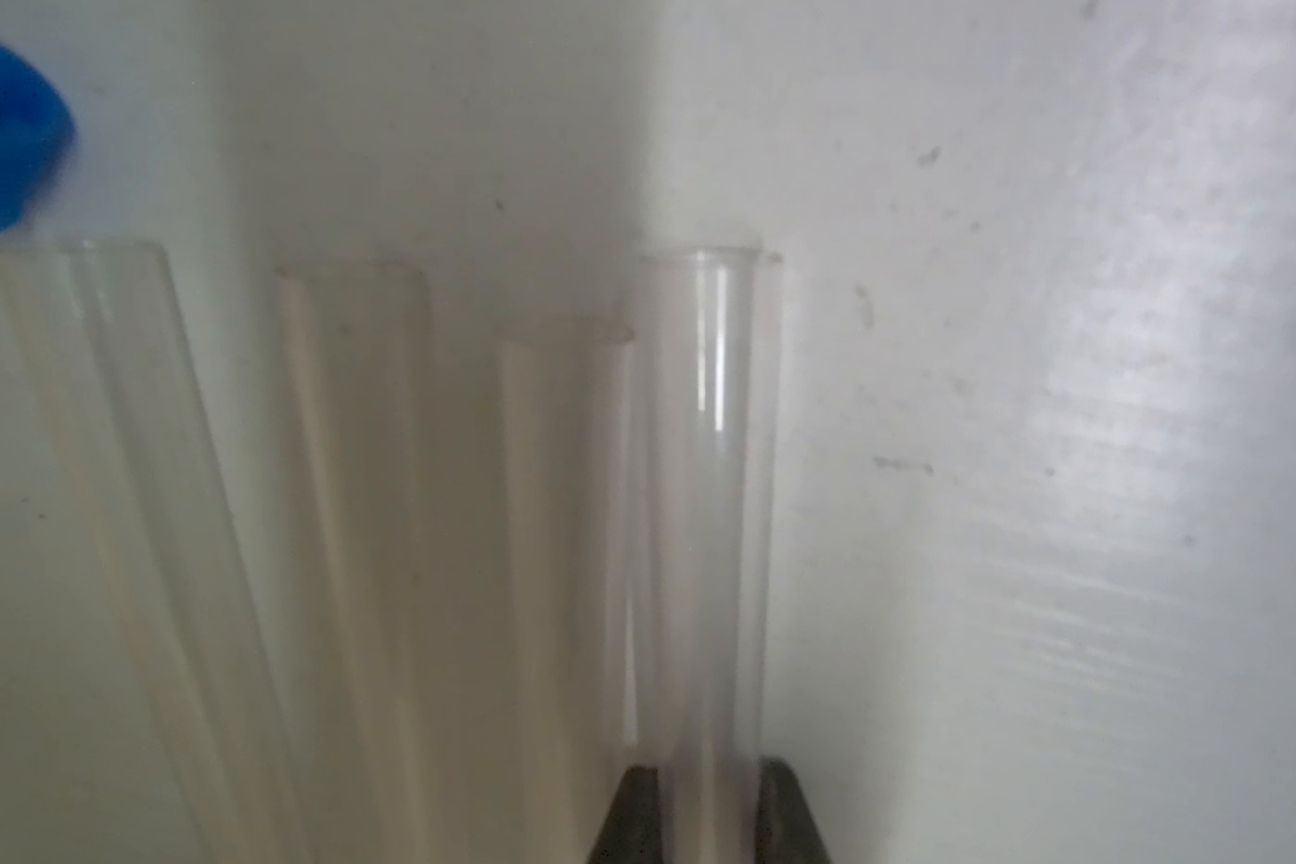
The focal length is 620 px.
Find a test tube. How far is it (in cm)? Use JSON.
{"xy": [709, 292], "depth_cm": 7.1}
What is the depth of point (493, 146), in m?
0.070
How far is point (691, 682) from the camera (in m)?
0.088
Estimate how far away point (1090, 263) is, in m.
0.063
